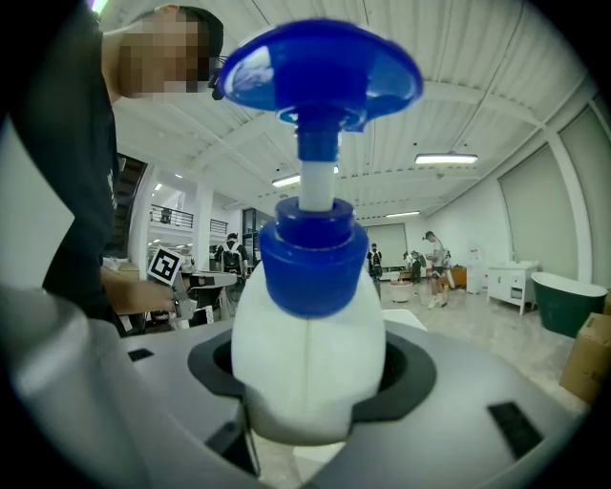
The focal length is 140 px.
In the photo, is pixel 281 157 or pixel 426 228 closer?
pixel 281 157

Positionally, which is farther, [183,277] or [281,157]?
[281,157]

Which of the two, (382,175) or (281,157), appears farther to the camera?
(382,175)

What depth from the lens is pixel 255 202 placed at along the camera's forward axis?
11.898ft

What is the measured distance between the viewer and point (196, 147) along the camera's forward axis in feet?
5.226

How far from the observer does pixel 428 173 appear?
2.253m

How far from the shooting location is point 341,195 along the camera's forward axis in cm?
375.1

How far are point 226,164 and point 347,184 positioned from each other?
2389 millimetres

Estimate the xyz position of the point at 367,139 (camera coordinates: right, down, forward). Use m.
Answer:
(0.881, -1.560, 1.767)

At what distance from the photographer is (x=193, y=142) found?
58.55 inches

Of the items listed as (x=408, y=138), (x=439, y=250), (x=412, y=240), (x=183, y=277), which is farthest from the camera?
(x=412, y=240)

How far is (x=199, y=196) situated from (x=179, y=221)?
24.000 ft

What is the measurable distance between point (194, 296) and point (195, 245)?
2342 mm

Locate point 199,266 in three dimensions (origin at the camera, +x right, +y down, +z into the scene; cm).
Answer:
(-173.0, 34.7, 197.0)

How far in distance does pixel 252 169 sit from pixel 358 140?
6.145 ft

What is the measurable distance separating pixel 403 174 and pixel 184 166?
4012mm

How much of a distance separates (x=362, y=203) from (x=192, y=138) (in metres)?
4.499

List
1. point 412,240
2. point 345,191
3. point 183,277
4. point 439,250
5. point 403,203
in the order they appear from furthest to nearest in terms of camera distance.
point 412,240 > point 403,203 > point 345,191 > point 439,250 > point 183,277

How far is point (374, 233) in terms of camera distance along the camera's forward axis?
19.295 ft

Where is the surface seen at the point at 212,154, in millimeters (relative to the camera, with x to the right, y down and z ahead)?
(-1362, -1304, 1642)

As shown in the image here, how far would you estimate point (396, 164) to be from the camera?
2303mm

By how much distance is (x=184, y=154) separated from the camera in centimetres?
165.2

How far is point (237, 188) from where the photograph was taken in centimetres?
289.9
